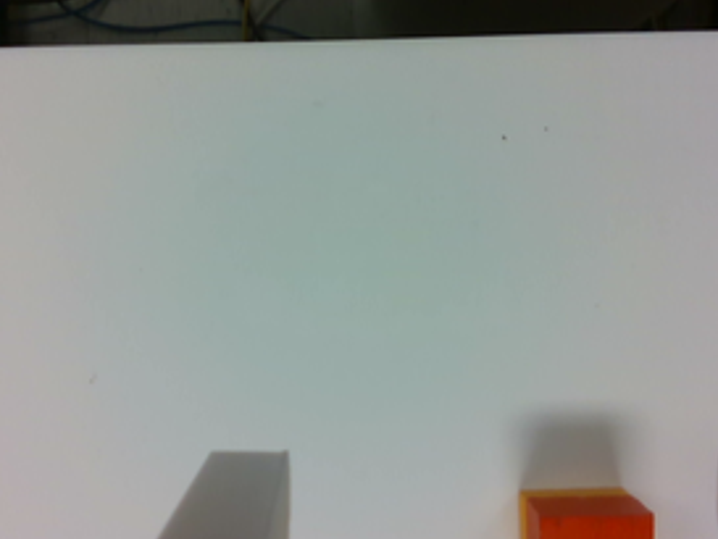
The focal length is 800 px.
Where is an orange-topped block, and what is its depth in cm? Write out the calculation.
Position in the image: (579, 532)
Edge pixels: (522, 532), (653, 532)
Size in pixels = 653 - 522 = 131 px
Real size ≈ 4.5 cm
Distance = focal length * real size / size in pixels = 800 * 4.5 / 131 = 27.5 cm
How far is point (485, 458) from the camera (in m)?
0.310
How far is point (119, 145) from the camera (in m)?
0.307
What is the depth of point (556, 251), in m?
0.307
